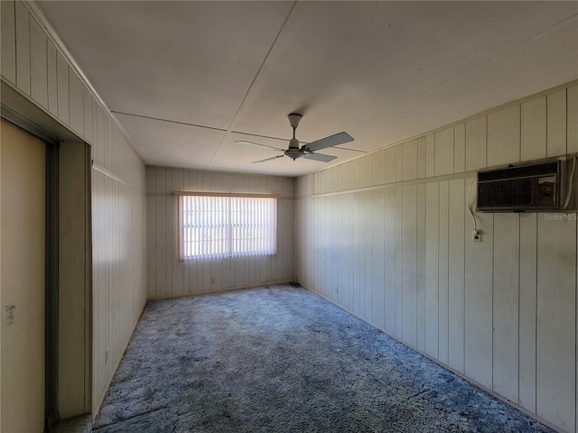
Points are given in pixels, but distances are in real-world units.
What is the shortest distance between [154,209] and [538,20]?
5279 mm

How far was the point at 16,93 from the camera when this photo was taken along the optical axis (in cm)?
110

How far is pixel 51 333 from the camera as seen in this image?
1.74 metres

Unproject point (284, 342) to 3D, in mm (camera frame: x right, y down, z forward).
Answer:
(-52, 1597, 3125)

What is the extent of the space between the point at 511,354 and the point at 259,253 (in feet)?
14.4

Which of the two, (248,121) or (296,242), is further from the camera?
(296,242)

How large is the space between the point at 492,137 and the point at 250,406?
10.4ft

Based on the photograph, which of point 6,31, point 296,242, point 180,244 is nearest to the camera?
point 6,31

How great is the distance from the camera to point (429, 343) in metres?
2.80

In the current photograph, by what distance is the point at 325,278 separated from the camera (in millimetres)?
4809

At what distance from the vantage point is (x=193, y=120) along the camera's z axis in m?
2.43

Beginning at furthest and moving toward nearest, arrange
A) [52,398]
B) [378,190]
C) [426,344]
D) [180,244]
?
[180,244], [378,190], [426,344], [52,398]

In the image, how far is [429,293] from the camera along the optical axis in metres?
2.80

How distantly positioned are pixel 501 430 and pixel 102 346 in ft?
10.6

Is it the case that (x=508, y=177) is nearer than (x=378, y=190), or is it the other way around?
(x=508, y=177)

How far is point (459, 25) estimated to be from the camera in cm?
121

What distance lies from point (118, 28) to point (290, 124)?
1.43 metres

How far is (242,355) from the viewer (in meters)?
2.82

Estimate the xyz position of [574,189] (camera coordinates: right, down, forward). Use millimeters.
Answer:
(2028, -189, 1749)

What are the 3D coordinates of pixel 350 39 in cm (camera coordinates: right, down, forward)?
(33, -94, 130)

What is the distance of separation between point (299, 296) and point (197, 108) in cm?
390

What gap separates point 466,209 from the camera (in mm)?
2428

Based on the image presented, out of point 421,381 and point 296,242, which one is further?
point 296,242
